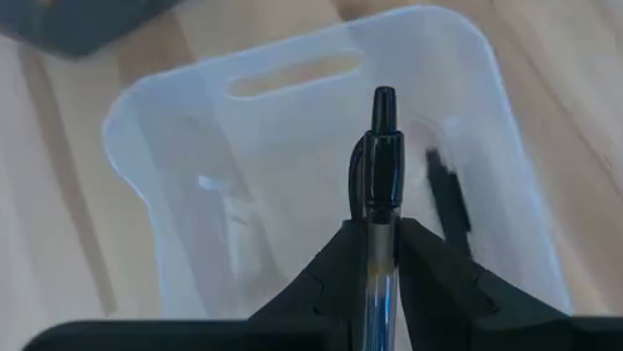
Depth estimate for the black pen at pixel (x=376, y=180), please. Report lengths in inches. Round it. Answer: The black pen at pixel (x=376, y=180) sits about 4 in away.
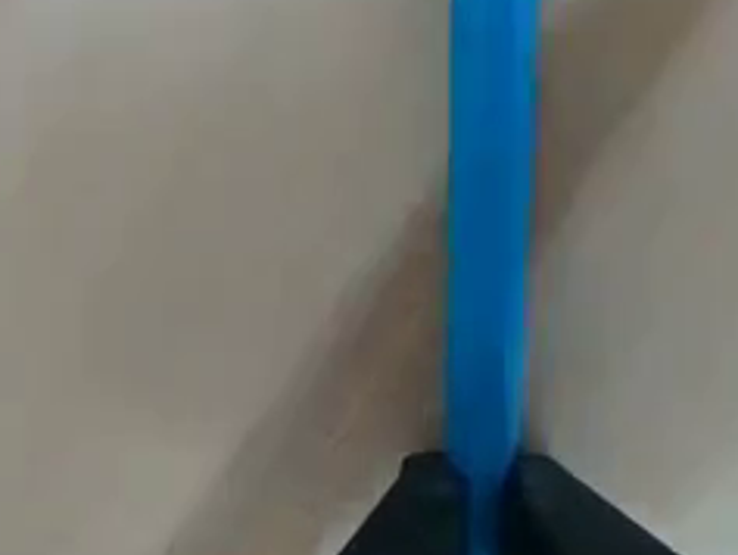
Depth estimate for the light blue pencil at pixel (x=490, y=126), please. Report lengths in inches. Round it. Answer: The light blue pencil at pixel (x=490, y=126) sits about 4 in away.
